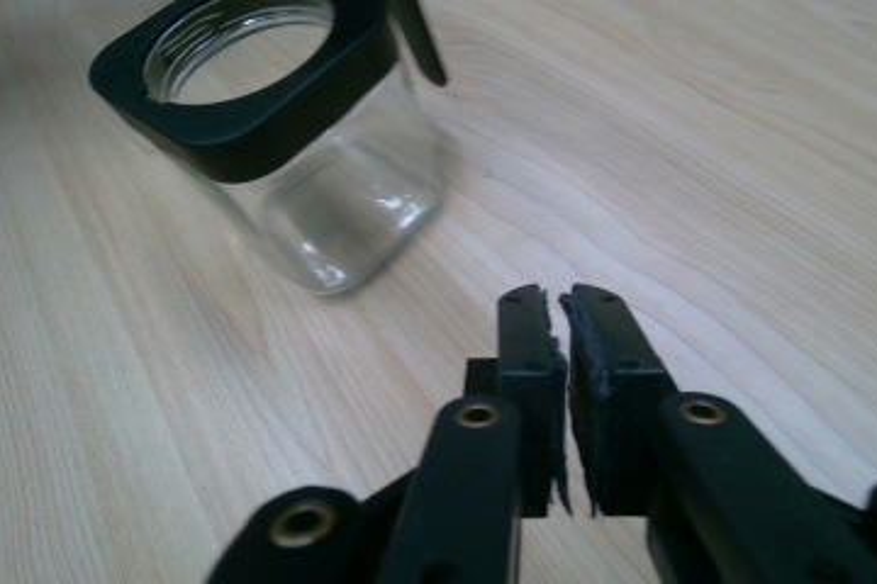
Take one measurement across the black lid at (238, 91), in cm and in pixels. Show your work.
Physical size ≈ 7.4 cm
Edges: (98, 91), (366, 91)
Size in the image = 366 - 98 = 268 px
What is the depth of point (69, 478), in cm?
17.8
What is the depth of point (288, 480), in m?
0.168
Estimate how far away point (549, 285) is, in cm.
19.3
